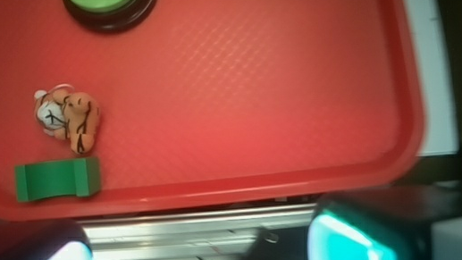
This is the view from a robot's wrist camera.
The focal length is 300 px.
(1) When a scanner sweeps this picture from top to bottom, does it reach the metal rail seen at (191, 233) earlier than the tiger plush seen at (69, 120)?
Solution: No.
(2) If every pixel's x is replaced by image width minus x, does the green block seen at (57, 180) then sit to the right or left of the metal rail seen at (191, 233)?
Solution: Right.
(3) If someone looks at this photo as it is, which side, right or left, should they search for the tiger plush seen at (69, 120)?
Solution: Left.
